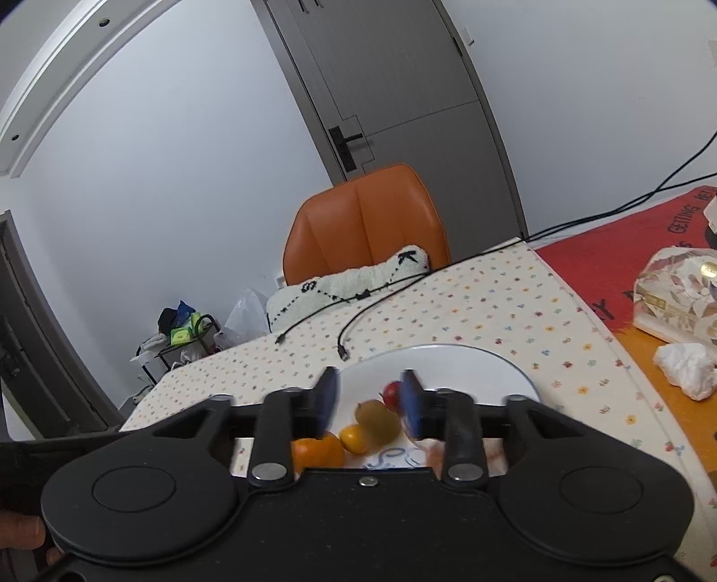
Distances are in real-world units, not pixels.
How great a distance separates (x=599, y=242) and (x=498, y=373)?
29.2 centimetres

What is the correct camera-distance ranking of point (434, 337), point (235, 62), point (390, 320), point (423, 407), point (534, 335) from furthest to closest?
point (235, 62) → point (390, 320) → point (434, 337) → point (534, 335) → point (423, 407)

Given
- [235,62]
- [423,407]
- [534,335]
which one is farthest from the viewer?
[235,62]

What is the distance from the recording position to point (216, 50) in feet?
4.150

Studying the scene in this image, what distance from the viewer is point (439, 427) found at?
0.093 metres

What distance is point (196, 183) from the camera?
1.565m

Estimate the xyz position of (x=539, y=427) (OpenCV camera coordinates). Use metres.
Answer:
(0.045, 0.035, 0.075)

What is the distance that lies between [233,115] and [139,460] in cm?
179.2

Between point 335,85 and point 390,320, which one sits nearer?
point 390,320

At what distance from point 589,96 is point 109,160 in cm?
236.7

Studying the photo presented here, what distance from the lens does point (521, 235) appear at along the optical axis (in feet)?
5.383

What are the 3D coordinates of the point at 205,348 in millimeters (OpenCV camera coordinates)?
(-921, 297, 1722)

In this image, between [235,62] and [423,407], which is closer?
[423,407]

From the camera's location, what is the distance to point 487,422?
86mm

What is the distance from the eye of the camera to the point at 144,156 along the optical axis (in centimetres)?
148.6

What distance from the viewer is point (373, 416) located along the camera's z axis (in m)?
0.241

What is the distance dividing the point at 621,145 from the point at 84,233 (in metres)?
2.809

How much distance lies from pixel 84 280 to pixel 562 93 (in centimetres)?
291.7

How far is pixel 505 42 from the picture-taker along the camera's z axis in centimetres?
89.9

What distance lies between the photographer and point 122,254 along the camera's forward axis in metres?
1.720

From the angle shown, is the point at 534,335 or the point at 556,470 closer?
the point at 556,470

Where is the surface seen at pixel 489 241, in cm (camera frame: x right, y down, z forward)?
(63.7, -28.7, 167.1)

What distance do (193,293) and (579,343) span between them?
2.008m
